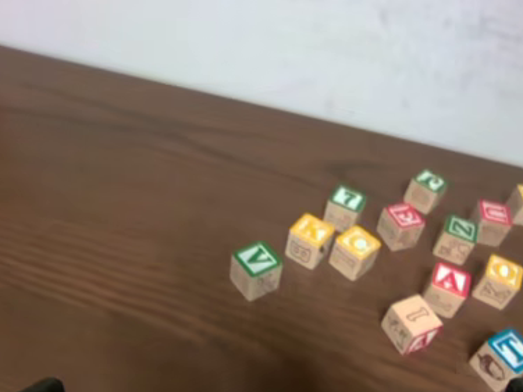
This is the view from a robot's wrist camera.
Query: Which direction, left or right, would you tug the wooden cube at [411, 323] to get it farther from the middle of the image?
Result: right
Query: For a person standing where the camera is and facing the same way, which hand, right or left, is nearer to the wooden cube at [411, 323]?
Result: right
